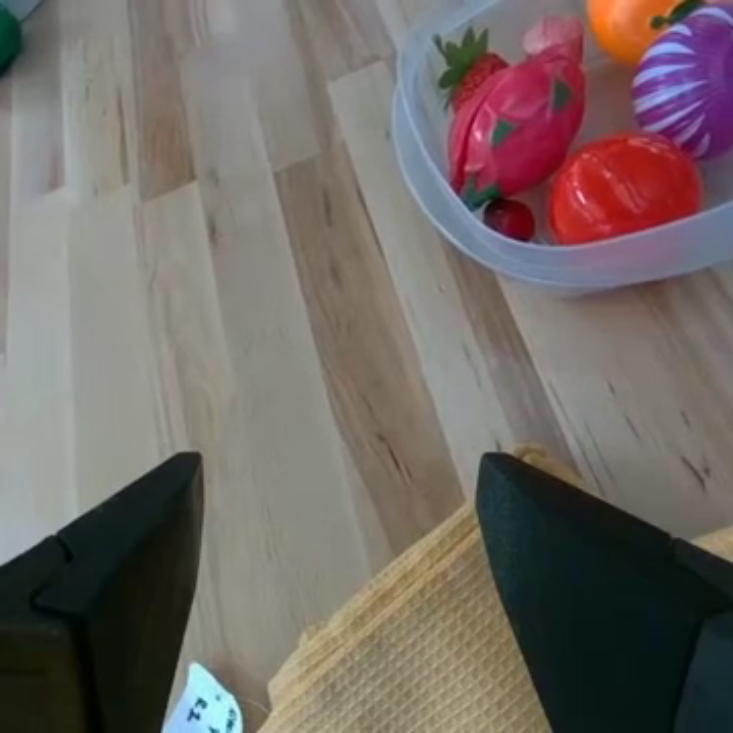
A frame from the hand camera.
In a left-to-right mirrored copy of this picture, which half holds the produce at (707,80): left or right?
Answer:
left
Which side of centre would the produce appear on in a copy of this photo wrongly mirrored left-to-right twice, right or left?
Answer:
right
